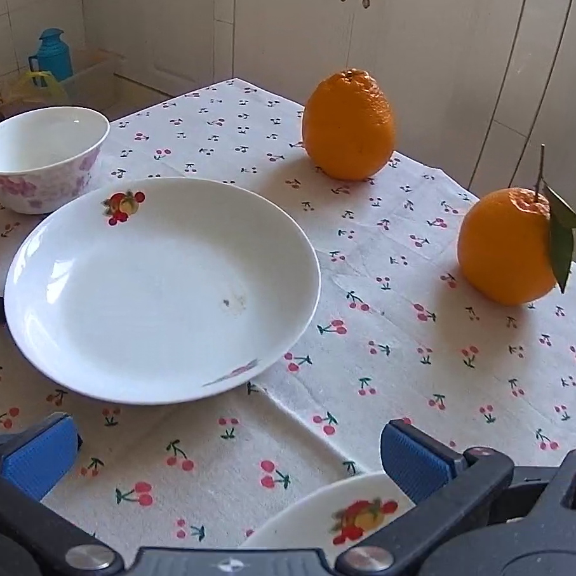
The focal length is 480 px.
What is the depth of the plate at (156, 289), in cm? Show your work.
Real size ≈ 17.9 cm
Edges: (5, 291), (319, 291)
Size in the image = 319 − 5 = 314 px
Distance = focal length × real size / size in the image = 480 × 17.9 / 314 = 27.4 cm
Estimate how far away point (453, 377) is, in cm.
26.4
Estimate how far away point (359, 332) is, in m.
0.285
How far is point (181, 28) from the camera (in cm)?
131.1
